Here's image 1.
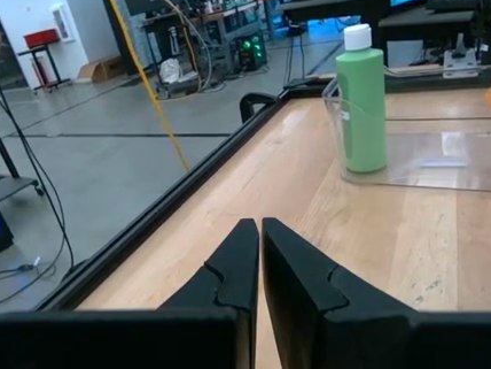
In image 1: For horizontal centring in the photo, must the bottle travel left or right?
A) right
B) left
B
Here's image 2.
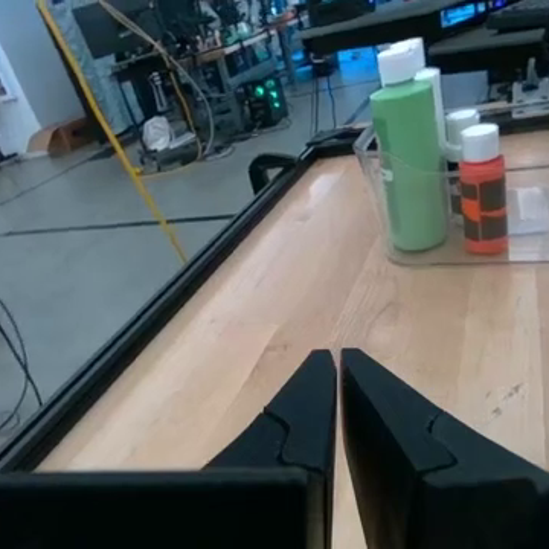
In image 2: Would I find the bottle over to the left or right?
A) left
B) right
B
